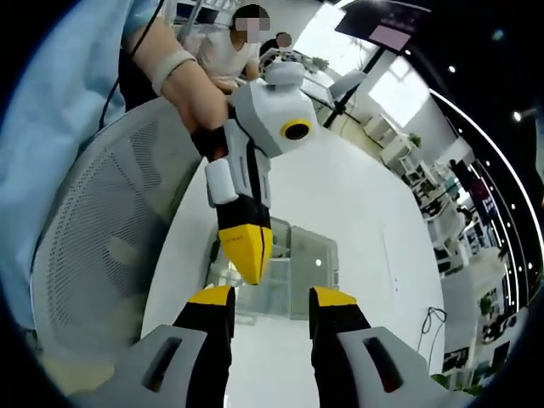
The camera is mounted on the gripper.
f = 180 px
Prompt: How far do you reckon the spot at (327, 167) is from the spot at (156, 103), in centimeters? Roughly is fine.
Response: 52cm

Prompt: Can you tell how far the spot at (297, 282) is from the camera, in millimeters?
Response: 280mm

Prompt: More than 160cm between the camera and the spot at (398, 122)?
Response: yes

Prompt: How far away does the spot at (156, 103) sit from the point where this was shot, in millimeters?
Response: 210mm

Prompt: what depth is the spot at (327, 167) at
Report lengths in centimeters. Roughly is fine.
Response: 57cm

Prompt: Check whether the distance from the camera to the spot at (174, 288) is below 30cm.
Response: yes

